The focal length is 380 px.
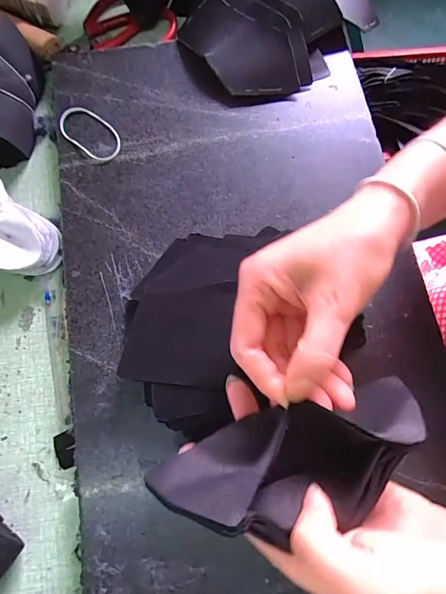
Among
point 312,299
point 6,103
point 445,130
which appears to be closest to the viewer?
point 312,299

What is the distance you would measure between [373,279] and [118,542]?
0.249 m

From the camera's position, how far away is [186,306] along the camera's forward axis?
0.286 metres

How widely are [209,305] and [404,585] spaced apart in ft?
0.614

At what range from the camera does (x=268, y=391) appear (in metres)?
0.208

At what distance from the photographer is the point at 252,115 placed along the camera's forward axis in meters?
0.370

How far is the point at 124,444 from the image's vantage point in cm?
29.2

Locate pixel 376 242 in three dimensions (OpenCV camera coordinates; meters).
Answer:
(0.080, -0.029, 0.202)

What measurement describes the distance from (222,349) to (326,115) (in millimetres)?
252

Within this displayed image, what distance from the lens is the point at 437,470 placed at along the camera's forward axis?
0.280 metres

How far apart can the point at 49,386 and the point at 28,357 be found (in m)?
0.033

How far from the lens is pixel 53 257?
1.149 ft

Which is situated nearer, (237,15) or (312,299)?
(312,299)

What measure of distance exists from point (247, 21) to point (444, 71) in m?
0.521

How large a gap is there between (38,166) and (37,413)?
0.798ft

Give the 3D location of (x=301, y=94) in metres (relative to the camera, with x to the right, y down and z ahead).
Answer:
(0.076, -0.196, 0.373)

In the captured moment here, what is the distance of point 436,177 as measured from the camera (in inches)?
8.49

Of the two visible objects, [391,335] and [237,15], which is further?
[237,15]

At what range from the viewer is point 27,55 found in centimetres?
38.8

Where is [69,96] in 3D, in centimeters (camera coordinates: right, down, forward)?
(-15.4, -20.1, 38.6)

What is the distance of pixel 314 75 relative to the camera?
0.380 metres

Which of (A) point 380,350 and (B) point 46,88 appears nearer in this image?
(A) point 380,350

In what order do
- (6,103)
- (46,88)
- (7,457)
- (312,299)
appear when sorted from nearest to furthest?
(312,299)
(7,457)
(6,103)
(46,88)
